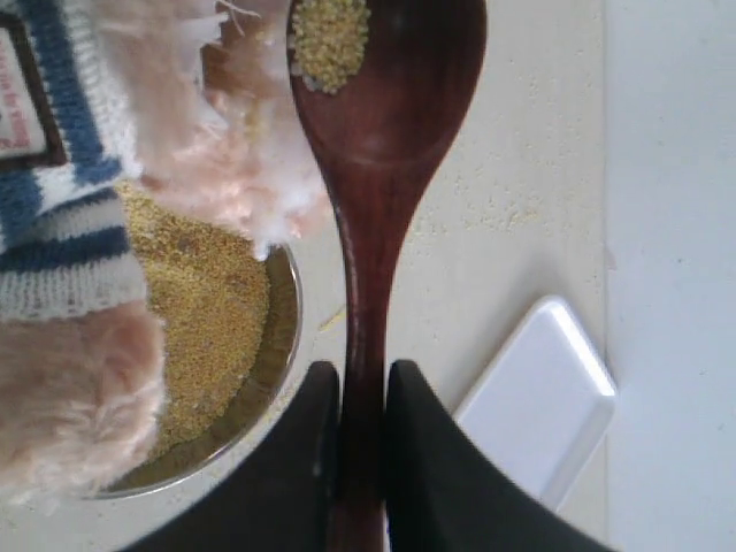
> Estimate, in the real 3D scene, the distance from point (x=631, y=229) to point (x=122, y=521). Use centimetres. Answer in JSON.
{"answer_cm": 44.2}
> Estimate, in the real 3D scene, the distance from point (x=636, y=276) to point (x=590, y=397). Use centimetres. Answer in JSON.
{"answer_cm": 12.8}
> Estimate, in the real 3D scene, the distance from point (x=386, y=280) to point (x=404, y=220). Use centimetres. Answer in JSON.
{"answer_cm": 1.2}
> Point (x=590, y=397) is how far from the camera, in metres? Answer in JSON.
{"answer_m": 0.551}
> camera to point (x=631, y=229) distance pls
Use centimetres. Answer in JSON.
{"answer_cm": 49.9}
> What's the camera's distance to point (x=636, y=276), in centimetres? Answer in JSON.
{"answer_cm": 50.8}
